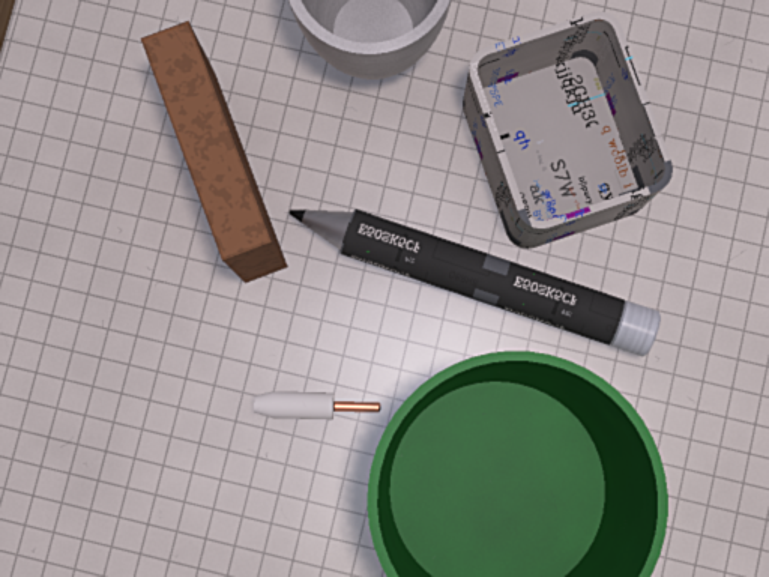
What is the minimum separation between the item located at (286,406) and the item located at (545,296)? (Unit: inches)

1.9

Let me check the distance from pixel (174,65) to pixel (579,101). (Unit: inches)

6.3

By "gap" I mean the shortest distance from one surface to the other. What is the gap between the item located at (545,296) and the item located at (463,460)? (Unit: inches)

0.8

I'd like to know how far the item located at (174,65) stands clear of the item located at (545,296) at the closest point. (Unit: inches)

0.3

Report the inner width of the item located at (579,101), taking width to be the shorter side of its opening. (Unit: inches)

2.0

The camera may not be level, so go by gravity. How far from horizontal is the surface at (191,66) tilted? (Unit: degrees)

0

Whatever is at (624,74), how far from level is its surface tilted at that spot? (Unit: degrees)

89

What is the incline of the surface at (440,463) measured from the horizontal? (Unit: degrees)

0

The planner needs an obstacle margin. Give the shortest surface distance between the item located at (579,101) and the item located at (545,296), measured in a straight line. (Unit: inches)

0.3

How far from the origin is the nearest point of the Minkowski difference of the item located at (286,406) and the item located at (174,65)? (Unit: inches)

1.7

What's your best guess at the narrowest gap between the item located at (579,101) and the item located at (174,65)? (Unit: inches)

3.4

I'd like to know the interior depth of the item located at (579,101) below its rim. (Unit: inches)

1.8

